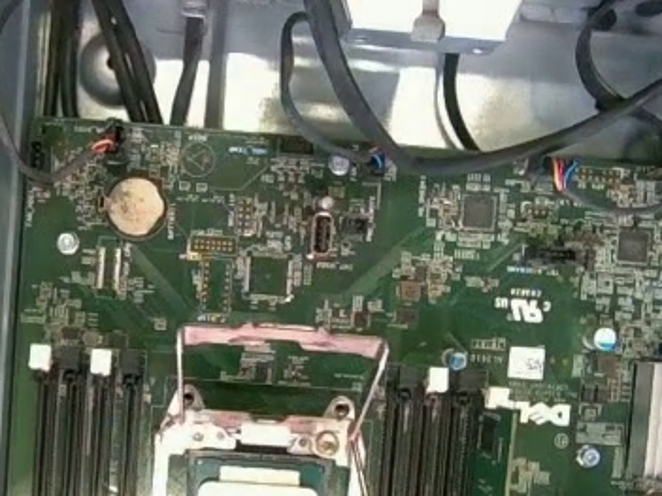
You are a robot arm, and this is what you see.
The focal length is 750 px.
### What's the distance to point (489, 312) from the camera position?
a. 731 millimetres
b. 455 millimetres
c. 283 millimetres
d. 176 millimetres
c

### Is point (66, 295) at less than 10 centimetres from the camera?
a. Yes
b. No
b

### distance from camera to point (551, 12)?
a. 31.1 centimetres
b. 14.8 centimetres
a

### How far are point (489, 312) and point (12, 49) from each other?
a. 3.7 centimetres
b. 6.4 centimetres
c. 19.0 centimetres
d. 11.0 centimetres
c

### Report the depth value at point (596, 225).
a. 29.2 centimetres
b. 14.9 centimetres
a

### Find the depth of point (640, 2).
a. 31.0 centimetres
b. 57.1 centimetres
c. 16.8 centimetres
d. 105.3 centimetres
a

